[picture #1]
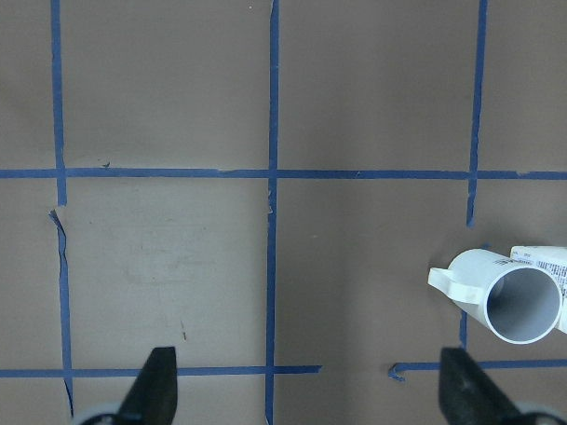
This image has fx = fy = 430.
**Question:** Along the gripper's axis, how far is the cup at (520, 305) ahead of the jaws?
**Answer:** ~32.0 cm

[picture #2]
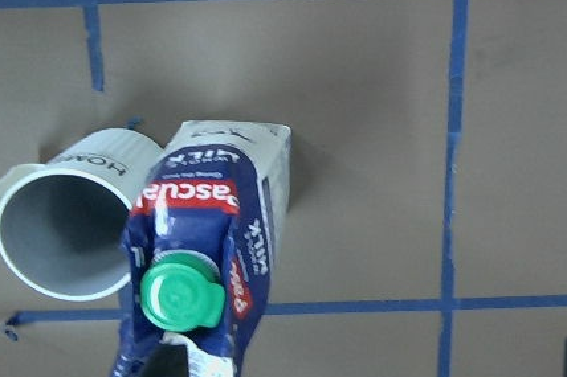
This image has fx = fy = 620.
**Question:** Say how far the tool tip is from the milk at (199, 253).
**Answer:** ~11.8 cm

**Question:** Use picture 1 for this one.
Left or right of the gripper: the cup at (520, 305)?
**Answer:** right

